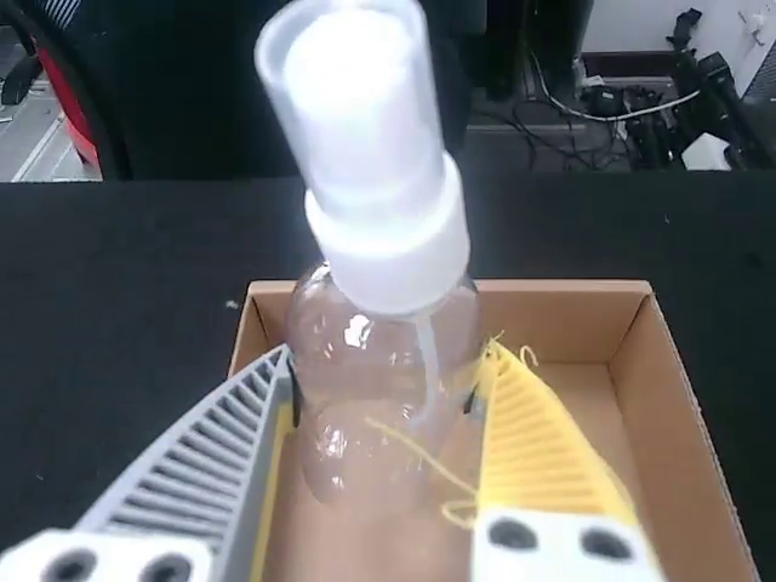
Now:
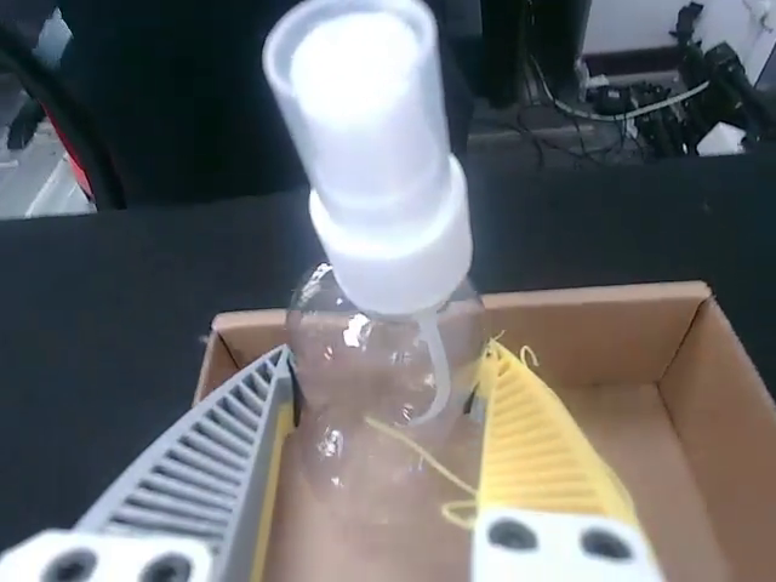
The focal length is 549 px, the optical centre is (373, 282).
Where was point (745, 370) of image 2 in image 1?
[672, 353]
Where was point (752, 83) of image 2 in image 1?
[739, 95]
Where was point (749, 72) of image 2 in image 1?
[738, 84]
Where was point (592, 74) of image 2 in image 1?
[588, 74]
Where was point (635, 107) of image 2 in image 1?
[627, 110]
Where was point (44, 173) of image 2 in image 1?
[37, 133]
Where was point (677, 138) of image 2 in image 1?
[664, 144]
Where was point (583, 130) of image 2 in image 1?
[576, 129]
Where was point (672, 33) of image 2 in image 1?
[669, 38]
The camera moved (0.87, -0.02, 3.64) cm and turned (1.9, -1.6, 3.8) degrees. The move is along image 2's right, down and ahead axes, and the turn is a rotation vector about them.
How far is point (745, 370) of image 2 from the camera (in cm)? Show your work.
Same point in image 1: (672, 353)
Lens distortion: small
With the camera's turn undone = (672, 353) rotated by (-1.9, 1.6, -3.8) degrees = (698, 352)
Parallax in x = 698 - 745 = -47 px
Pixels from centre = 698 - 373 = 325 px
Depth = (focal length * move right - pixels from centre * move ahead) / parallax = (549 * 0.87 - 325 * 3.64) / (-47) = (477.63 - 1183) / (-47) = -705.37 / (-47) = 15.0 cm
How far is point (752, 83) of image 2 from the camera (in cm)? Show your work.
Same point in image 1: (739, 95)
Lens distortion: small
With the camera's turn undone = (739, 95) rotated by (-1.9, 1.6, -3.8) degrees = (744, 87)
Parallax in x = 744 - 752 = -8 px, too small to triangulate
Depth ≈ 132.2 cm
